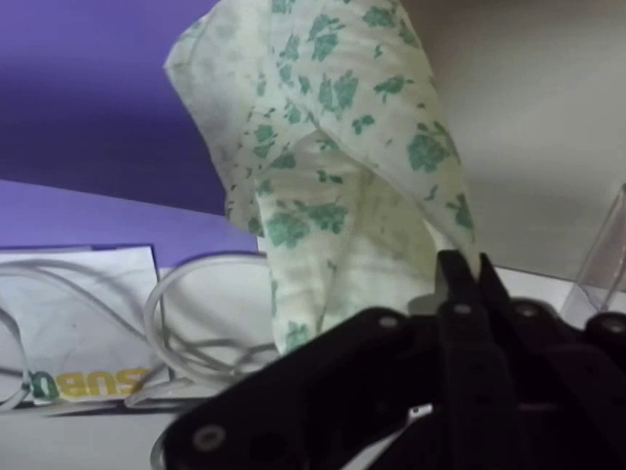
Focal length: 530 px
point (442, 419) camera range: 9.1 cm
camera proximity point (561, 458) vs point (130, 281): point (561, 458)
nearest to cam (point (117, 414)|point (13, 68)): point (13, 68)
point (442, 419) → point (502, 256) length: 40.4 cm
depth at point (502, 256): 46.7 cm
